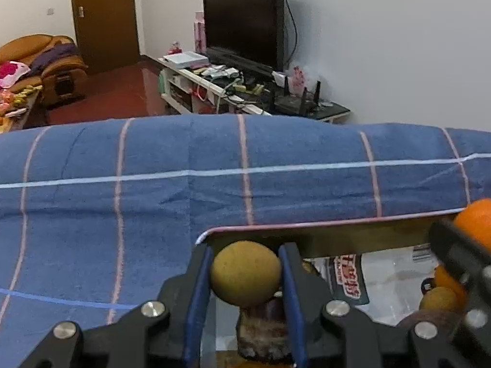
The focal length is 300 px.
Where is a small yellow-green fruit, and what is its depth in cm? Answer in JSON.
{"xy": [246, 270], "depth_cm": 10.2}
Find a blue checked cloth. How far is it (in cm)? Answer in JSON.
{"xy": [42, 227], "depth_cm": 18.6}
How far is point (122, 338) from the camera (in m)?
0.06
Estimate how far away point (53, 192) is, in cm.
19.1
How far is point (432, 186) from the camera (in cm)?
19.2
